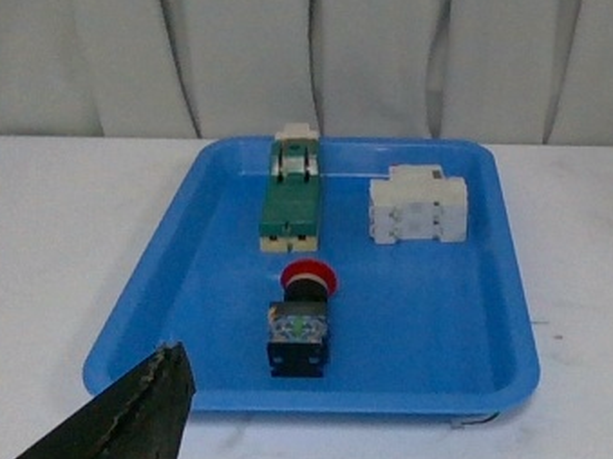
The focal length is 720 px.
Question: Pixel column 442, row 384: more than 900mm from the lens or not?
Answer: No

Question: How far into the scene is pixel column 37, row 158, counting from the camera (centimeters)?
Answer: About 74.2cm.

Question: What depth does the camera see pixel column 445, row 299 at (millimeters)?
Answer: It's 513mm away.

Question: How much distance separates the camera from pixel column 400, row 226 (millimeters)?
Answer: That's 566mm.

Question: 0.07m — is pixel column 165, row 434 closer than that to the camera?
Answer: No

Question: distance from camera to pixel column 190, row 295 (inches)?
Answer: About 21.1in.

